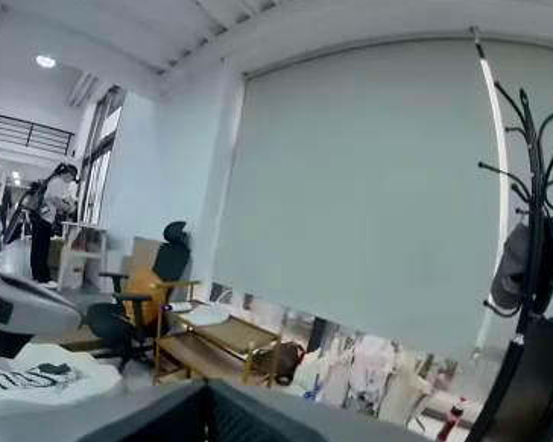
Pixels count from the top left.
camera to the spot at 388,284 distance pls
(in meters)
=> From the viewpoint of this photo, the spot at 388,284 is 1.22 m away.
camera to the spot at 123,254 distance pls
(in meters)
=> From the viewpoint of this photo, the spot at 123,254 is 2.33 m away.
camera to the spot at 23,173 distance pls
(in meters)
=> From the viewpoint of this photo, the spot at 23,173 is 4.48 m away.
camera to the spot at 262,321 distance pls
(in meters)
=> From the viewpoint of this photo, the spot at 262,321 is 1.98 m away.
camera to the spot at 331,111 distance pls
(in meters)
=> From the viewpoint of this photo, the spot at 331,111 is 1.60 m away.
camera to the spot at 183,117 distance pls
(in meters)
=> From the viewpoint of this photo, the spot at 183,117 is 2.15 m away.
